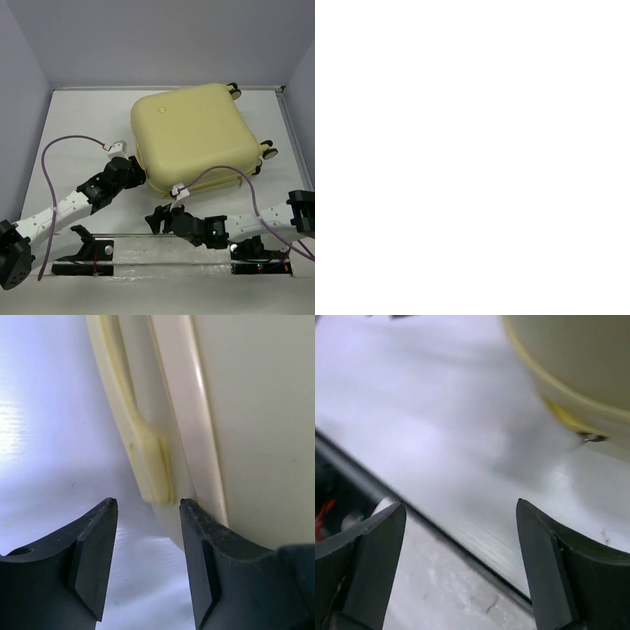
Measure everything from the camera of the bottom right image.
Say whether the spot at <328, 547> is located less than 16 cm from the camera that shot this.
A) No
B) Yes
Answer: B) Yes
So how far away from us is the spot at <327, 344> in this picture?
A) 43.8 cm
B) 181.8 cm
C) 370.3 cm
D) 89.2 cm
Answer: A) 43.8 cm
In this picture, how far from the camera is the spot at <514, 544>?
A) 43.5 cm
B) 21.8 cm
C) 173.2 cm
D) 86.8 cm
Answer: B) 21.8 cm
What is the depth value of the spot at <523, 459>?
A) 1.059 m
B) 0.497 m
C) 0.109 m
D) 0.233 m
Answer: D) 0.233 m
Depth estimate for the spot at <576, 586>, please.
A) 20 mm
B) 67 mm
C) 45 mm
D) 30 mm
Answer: B) 67 mm
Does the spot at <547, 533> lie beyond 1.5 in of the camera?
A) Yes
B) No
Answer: A) Yes
